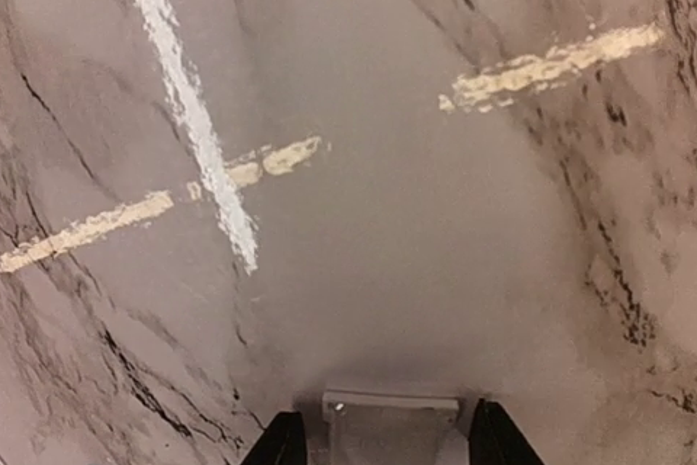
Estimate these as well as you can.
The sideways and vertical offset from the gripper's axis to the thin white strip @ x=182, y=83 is 35 millimetres to the left and 67 millimetres up.
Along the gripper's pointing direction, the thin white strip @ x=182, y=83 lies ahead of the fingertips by 17 millimetres.
